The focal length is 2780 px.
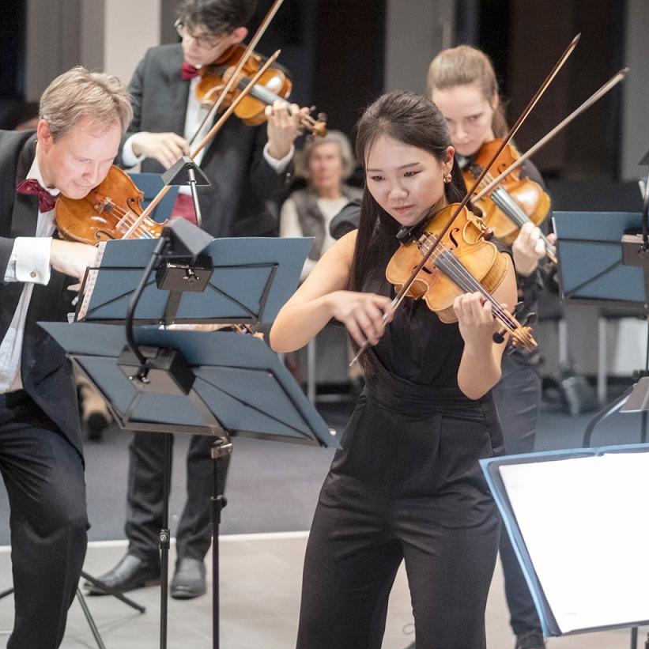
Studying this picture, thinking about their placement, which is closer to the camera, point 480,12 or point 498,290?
point 498,290

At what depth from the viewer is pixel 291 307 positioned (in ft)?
16.0

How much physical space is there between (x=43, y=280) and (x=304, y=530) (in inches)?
167

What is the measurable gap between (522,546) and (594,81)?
11896 mm

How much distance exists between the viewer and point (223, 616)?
8020mm

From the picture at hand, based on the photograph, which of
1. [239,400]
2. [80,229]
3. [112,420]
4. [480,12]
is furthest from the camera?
[480,12]

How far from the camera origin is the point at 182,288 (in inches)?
203

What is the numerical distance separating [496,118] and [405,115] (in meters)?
2.31

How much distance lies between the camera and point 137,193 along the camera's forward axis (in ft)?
20.0

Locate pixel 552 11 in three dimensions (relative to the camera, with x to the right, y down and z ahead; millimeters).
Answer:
(1323, -1819, 16185)

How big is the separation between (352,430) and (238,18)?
2943 millimetres

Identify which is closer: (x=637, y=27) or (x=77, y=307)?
(x=77, y=307)

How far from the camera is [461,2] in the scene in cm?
1566

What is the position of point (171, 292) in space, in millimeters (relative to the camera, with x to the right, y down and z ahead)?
(-289, -60, 5264)

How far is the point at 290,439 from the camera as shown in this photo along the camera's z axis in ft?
15.5

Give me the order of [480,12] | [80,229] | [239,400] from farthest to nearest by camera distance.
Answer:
[480,12] > [80,229] > [239,400]

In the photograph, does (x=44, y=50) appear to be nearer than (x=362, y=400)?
No

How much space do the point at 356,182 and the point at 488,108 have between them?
28.3 feet

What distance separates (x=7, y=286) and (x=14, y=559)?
2.17ft

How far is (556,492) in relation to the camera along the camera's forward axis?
488 centimetres

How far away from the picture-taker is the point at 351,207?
6.33 m

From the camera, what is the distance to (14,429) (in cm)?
628

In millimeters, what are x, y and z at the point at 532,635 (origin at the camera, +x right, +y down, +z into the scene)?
(526, 786, 7046)
